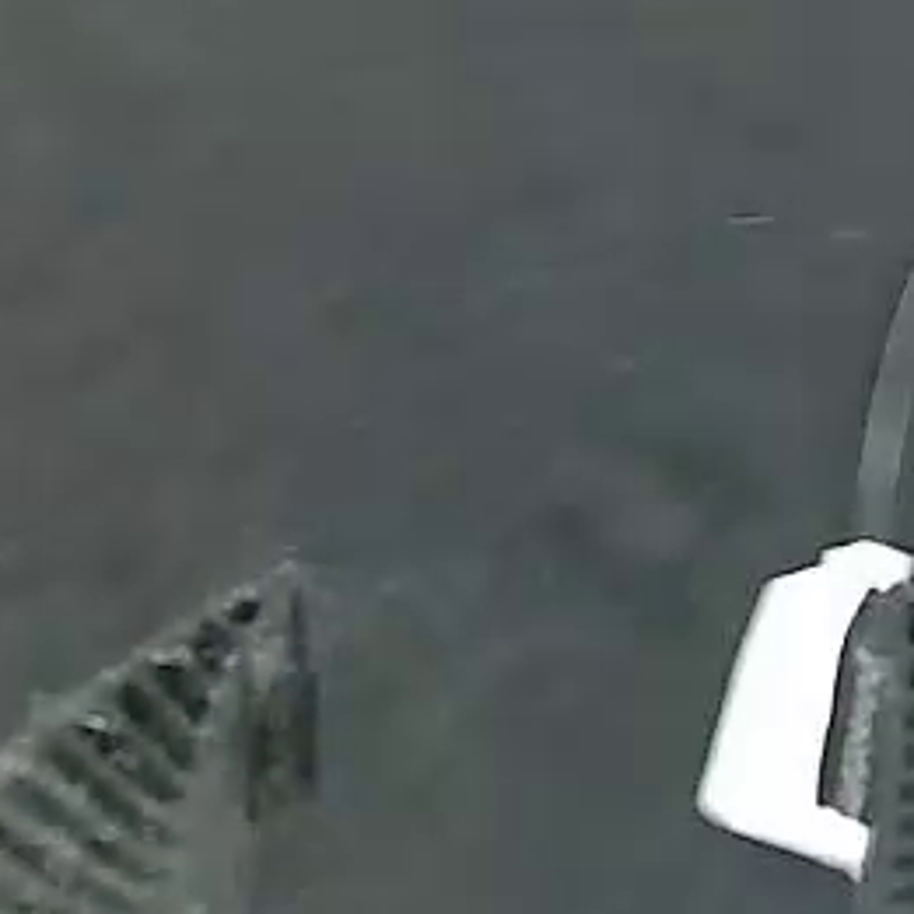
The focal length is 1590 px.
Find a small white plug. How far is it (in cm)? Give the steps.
Pixel: (793, 709)
Opposite edges: (777, 850), (829, 546)
Apparent size = sqrt((829 - 777)**2 + (850 - 546)**2) = 308 px
Real size ~ 5.8 cm
Distance = focal length * real size / apparent size = 1590 * 5.8 / 308 = 29.9 cm
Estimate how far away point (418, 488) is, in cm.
30.1
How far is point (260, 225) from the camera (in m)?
0.302
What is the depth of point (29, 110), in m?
0.301
